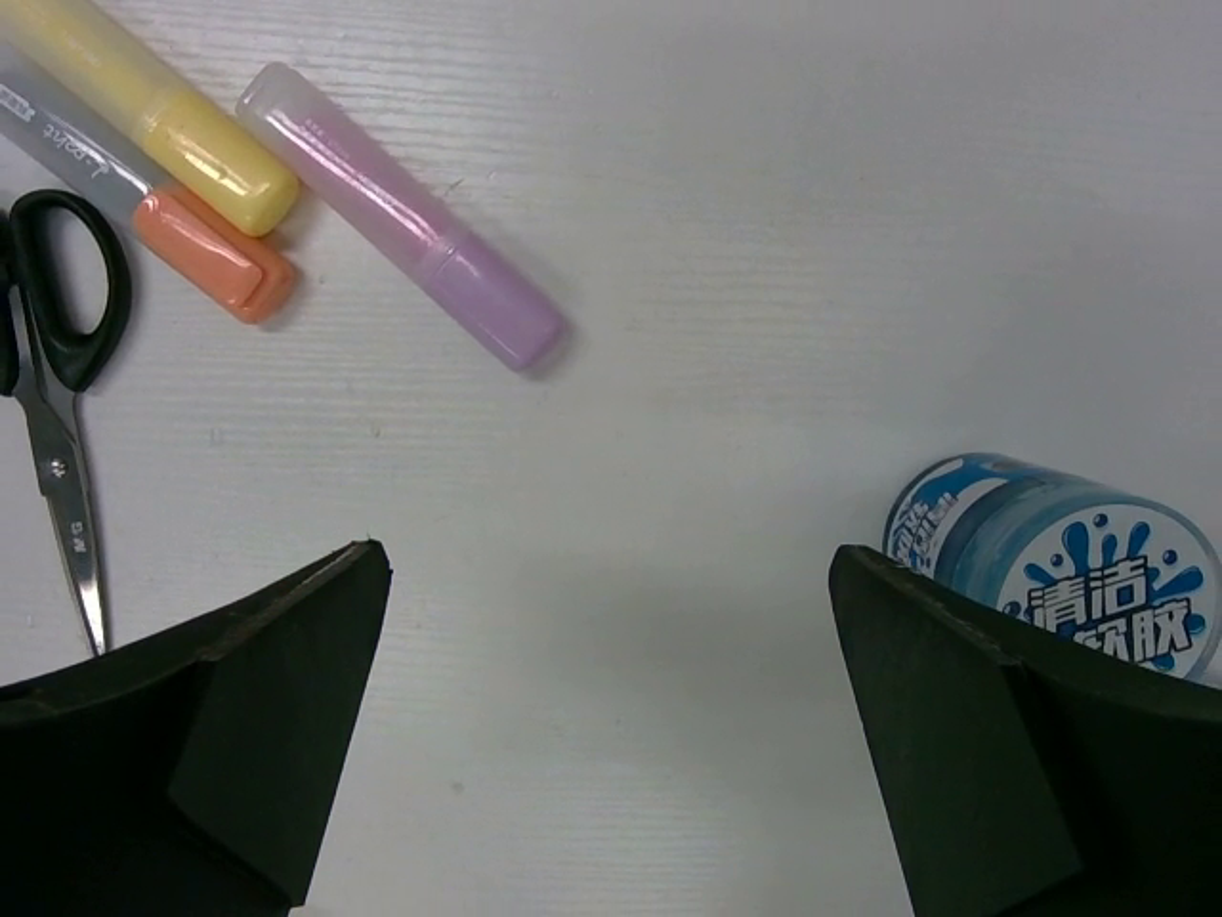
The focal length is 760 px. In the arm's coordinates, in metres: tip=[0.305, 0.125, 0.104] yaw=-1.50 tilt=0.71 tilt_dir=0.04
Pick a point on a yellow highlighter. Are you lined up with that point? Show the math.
Yellow highlighter: at (69, 37)
Going straight down, the gripper lands at: (600, 471)
Gap right in the picture ≈ -0.152 m
Gap up in the picture ≈ 0.131 m
Picture right, in the arm's axes = (cos(yaw), sin(yaw)) = (cos(-1.50), sin(-1.50)) = (0.071, -0.997)
Picture up, in the arm's axes = (-sin(yaw), cos(yaw)) = (0.997, 0.071)
Move = gap right * picture right + gap up * picture up = -0.152 * (0.071, -0.997) + 0.131 * (0.997, 0.071) = (0.120, 0.161) m
New position = tip + move = (0.305, 0.125) + (0.120, 0.161) = (0.425, 0.286) m
Length of the move = sqrt(0.120^2 + 0.161^2) = 0.201 m
Lined up (within 0.02 m)? 0.201 >= 0.02, so no
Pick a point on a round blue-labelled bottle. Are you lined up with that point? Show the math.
Round blue-labelled bottle: at (1089, 562)
Going straight down, the gripper lands at: (600, 471)
Gap right in the picture ≈ 0.124 m
Gap up in the picture ≈ -0.014 m
Picture right, in the arm's axes = (cos(yaw), sin(yaw)) = (cos(-1.50), sin(-1.50)) = (0.071, -0.997)
Picture up, in the arm's axes = (-sin(yaw), cos(yaw)) = (0.997, 0.071)
Move = gap right * picture right + gap up * picture up = 0.124 * (0.071, -0.997) + (-0.014) * (0.997, 0.071) = (-0.005, -0.125) m
New position = tip + move = (0.305, 0.125) + (-0.005, -0.125) = (0.300, 0.000) m
Length of the move = sqrt((-0.005)^2 + (-0.125)^2) = 0.125 m
Lined up (within 0.02 m)? 0.125 >= 0.02, so no
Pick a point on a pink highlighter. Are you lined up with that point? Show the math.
Pink highlighter: at (287, 109)
Going straight down, the gripper lands at: (600, 471)
Gap right in the picture ≈ -0.091 m
Gap up in the picture ≈ 0.112 m
Picture right, in the arm's axes = (cos(yaw), sin(yaw)) = (cos(-1.50), sin(-1.50)) = (0.071, -0.997)
Picture up, in the arm's axes = (-sin(yaw), cos(yaw)) = (0.997, 0.071)
Move = gap right * picture right + gap up * picture up = -0.091 * (0.071, -0.997) + 0.112 * (0.997, 0.071) = (0.105, 0.099) m
New position = tip + move = (0.305, 0.125) + (0.105, 0.099) = (0.410, 0.224) m
Length of the move = sqrt(0.105^2 + 0.099^2) = 0.144 m
Lined up (within 0.02 m)? 0.144 >= 0.02, so no
